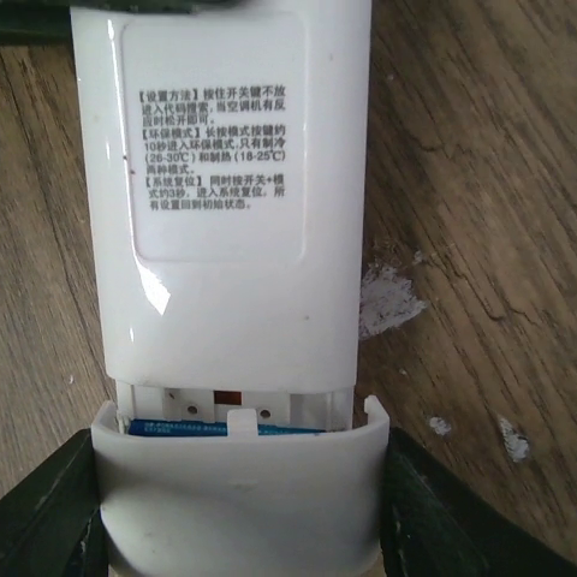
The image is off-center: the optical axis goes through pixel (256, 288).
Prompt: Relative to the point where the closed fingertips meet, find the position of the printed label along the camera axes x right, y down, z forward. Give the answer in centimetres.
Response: (-0.8, -6.0, -1.2)

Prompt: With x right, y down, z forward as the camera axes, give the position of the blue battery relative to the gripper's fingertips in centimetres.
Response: (-1.7, -0.7, -0.1)

